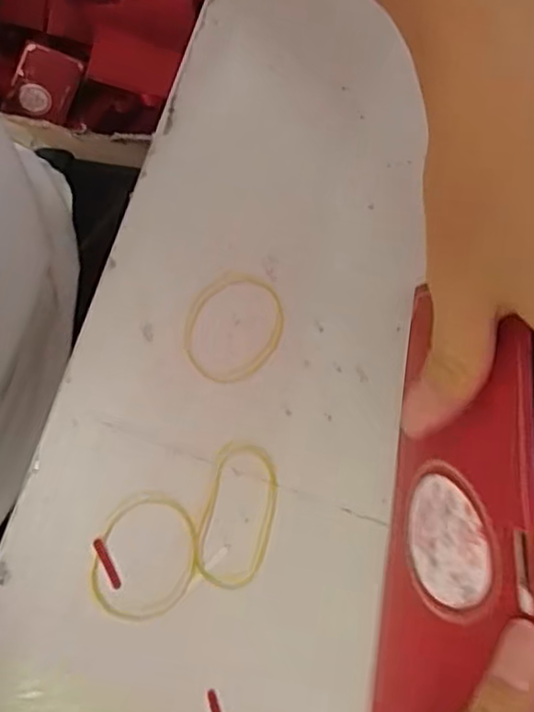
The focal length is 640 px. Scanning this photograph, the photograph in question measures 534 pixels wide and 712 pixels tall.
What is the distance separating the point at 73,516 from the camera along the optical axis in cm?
28.1

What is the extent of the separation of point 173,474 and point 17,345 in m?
0.14

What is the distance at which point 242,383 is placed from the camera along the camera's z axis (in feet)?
0.89

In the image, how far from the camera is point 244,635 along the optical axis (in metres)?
0.28

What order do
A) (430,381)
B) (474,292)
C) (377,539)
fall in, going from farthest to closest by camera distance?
(377,539)
(430,381)
(474,292)

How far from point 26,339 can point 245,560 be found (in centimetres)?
17.4

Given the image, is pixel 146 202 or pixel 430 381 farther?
pixel 146 202

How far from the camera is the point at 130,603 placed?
11.00 inches

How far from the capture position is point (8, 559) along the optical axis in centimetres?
28.4

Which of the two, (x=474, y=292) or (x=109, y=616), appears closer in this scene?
(x=474, y=292)

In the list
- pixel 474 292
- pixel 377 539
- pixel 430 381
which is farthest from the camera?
pixel 377 539

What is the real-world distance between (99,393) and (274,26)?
0.17 metres

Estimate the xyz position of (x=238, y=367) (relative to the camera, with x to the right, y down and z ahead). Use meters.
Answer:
(-0.011, 0.001, 0.272)

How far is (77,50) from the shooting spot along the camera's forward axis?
0.92 meters

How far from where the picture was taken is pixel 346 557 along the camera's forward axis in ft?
0.89

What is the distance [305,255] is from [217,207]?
45mm

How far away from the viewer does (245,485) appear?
272 millimetres

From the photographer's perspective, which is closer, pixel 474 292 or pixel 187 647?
pixel 474 292

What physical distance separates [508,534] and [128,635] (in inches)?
6.11

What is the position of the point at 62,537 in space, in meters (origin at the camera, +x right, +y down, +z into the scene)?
(-0.076, 0.061, 0.281)

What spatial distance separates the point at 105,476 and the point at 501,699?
0.16 meters

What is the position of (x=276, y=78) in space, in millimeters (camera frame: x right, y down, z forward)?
(3, -125, 268)

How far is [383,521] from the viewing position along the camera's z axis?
0.27 meters
